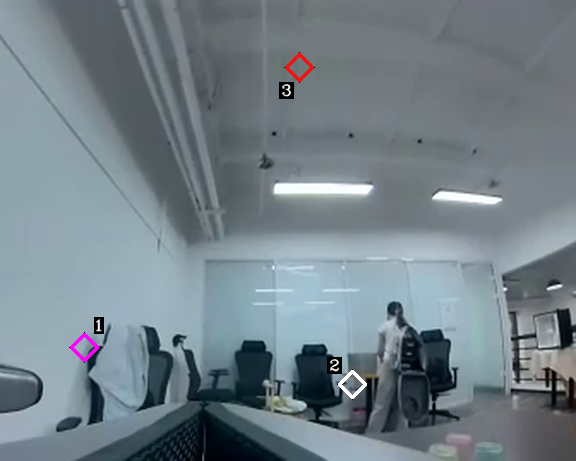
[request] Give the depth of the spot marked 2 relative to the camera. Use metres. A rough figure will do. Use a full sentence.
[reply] The photo places the spot marked 2 at a depth of 3.3 m.
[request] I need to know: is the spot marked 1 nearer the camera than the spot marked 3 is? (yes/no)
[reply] Yes
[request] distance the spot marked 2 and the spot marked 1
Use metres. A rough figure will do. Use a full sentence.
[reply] The estimated distance from the spot marked 1 to the spot marked 2 is 3.4 m.
